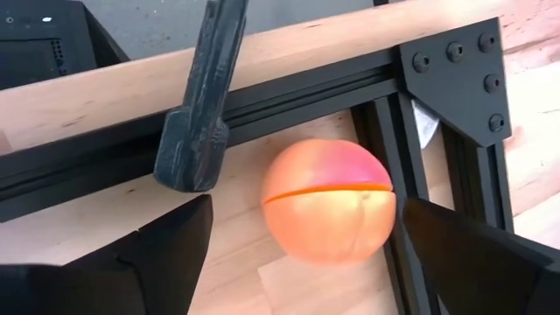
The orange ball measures 5.0 centimetres across.
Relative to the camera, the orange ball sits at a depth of 9.7 centimetres.
